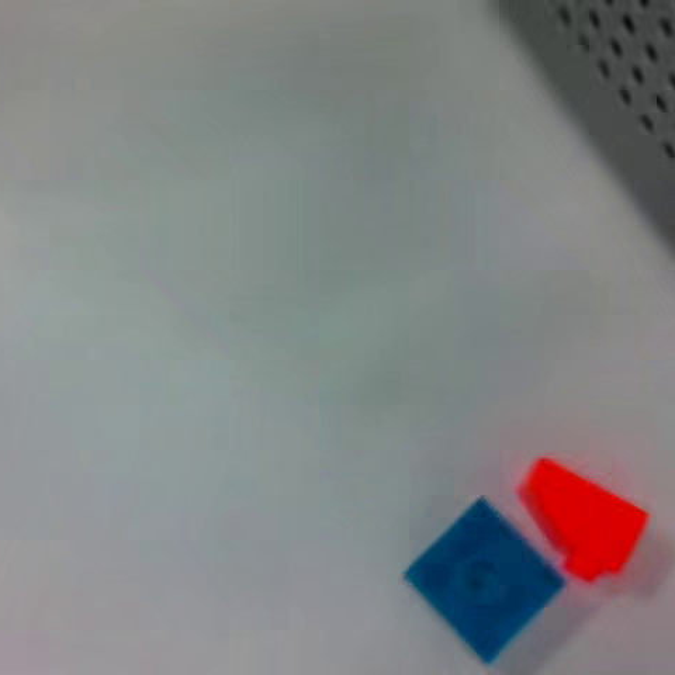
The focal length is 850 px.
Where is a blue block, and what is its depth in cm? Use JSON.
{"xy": [480, 575], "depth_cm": 24.2}
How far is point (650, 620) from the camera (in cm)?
24.1
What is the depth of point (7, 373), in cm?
28.1
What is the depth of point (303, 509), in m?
0.259
